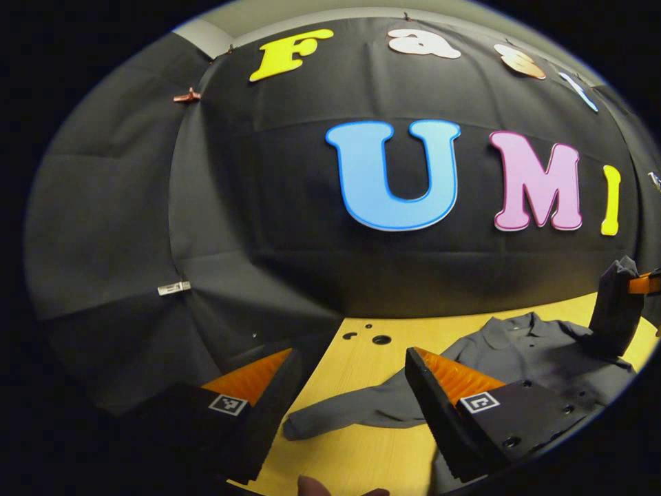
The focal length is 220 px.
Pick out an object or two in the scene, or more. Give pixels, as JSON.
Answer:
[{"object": "grey garment", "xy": [530, 351]}]

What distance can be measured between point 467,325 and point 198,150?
1.01m

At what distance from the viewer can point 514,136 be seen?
0.36 metres

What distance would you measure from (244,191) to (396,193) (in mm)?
410

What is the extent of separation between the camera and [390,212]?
510 millimetres

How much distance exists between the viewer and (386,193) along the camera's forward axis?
499mm

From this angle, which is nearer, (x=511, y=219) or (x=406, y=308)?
(x=511, y=219)

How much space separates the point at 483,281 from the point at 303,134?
68.3cm

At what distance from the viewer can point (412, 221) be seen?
0.51 meters

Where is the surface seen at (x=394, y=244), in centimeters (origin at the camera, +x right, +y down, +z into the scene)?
(16.2, -1.1, 54.4)

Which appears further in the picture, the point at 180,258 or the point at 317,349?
the point at 317,349

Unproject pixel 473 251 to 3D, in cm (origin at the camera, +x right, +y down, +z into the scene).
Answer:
(37.9, 0.7, 49.9)

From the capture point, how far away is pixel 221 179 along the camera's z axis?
569 millimetres

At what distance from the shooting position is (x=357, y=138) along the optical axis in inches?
18.74

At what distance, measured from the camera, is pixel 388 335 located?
1.857ft

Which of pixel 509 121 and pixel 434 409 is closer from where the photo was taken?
pixel 434 409

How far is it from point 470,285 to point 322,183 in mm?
525

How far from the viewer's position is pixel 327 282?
0.64 m
